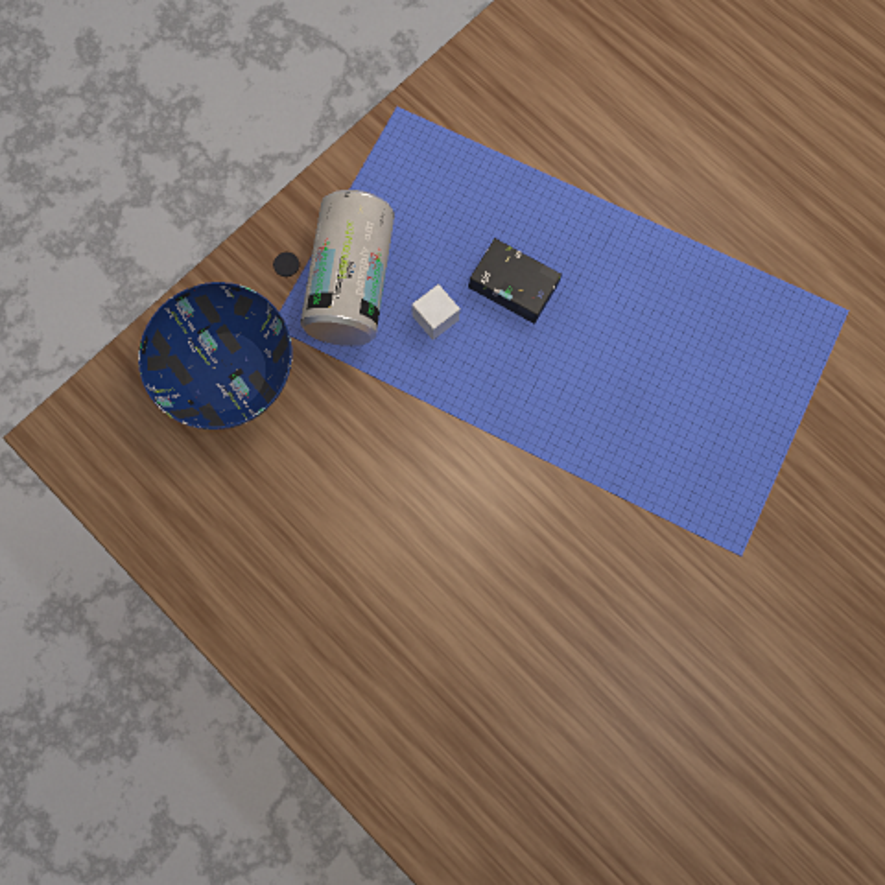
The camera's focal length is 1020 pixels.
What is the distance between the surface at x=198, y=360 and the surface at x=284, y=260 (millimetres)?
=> 121 millimetres.
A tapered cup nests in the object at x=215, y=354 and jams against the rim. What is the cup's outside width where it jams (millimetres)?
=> 127 millimetres.
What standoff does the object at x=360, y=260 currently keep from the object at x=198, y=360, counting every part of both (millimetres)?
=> 13 millimetres.
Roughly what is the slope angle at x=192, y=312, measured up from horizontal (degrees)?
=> 58°.
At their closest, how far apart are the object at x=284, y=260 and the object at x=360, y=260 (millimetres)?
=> 26 millimetres.
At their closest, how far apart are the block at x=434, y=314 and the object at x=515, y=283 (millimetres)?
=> 26 millimetres.
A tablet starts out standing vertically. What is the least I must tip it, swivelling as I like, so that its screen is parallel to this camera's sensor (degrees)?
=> 76°.
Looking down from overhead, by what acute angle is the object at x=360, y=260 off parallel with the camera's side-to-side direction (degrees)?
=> 83°.
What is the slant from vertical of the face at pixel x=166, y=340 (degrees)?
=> 33°.
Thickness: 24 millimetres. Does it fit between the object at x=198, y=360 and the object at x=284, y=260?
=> Yes.
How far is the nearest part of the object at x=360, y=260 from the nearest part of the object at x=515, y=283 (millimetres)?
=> 74 millimetres.
